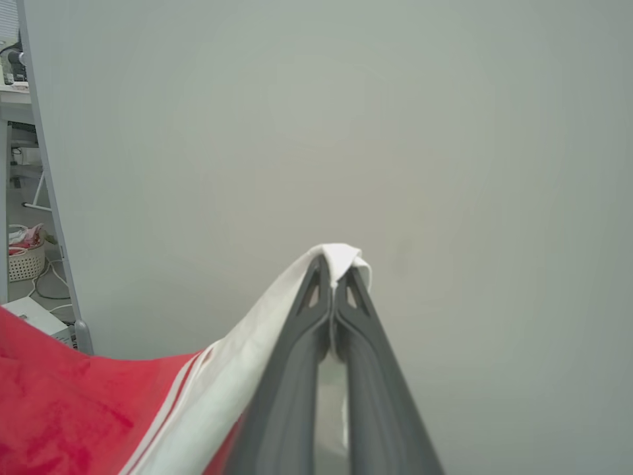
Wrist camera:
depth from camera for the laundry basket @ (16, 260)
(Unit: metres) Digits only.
1.318

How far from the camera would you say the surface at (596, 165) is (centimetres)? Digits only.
33.5

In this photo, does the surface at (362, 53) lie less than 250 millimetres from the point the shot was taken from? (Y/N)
N

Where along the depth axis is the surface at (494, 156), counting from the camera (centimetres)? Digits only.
37.0

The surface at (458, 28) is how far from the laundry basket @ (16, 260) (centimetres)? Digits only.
172.3

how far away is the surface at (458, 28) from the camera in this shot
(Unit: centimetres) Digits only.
34.4

